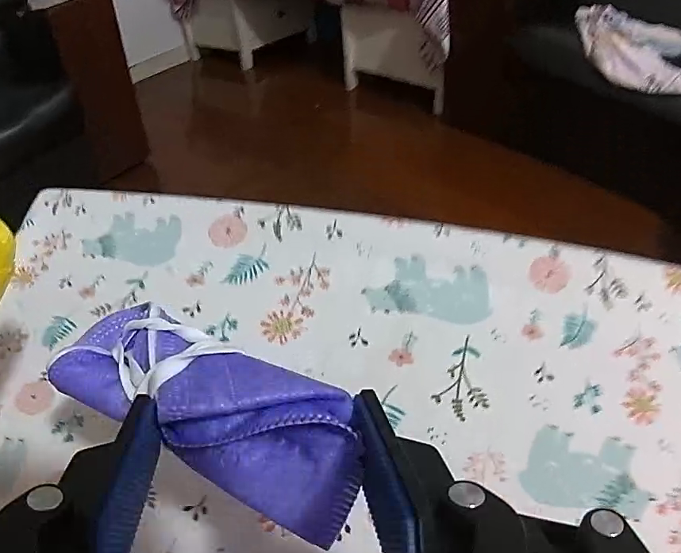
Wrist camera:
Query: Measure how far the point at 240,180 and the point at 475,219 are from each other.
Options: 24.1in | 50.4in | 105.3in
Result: 24.1in
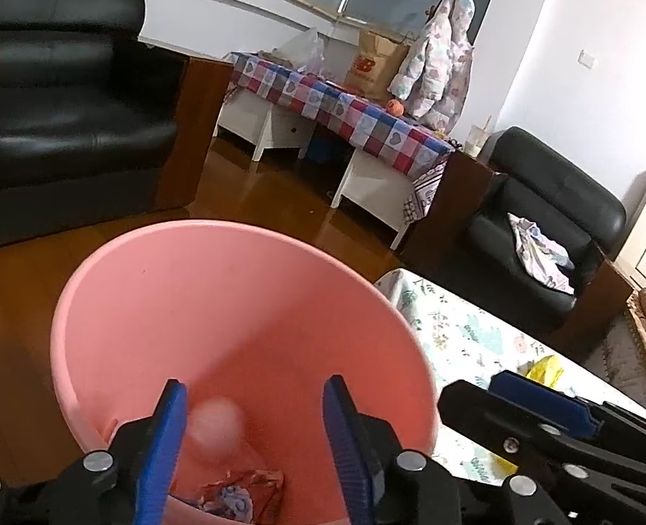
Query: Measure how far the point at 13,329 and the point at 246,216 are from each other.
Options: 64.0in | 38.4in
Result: 38.4in
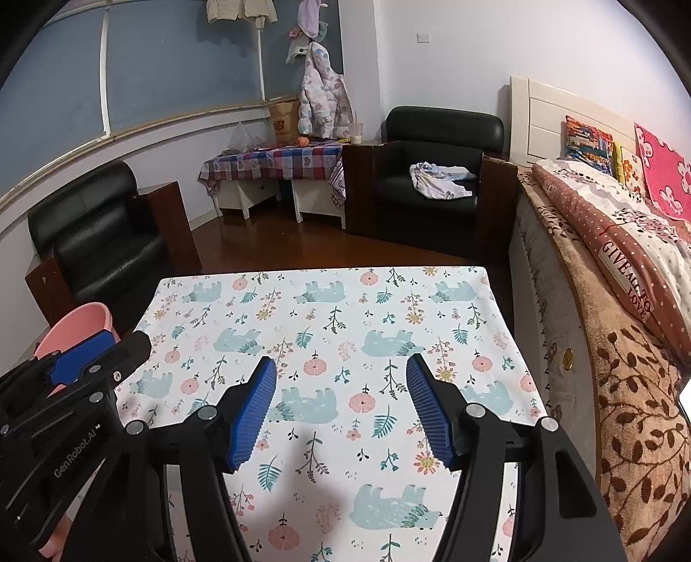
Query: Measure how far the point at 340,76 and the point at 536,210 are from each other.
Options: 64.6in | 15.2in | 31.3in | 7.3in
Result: 64.6in
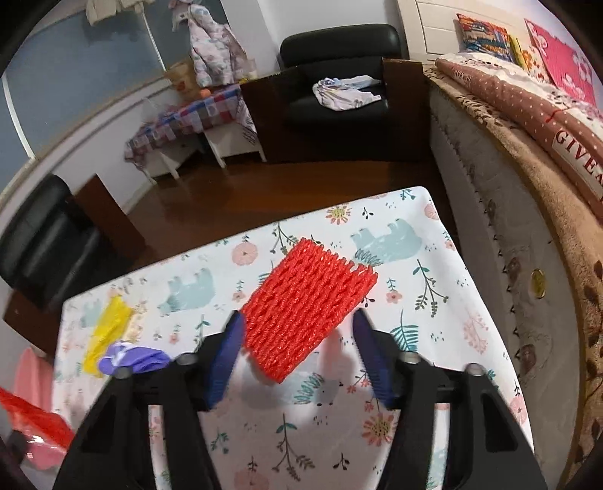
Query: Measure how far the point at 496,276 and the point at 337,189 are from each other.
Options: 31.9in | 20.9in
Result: 31.9in
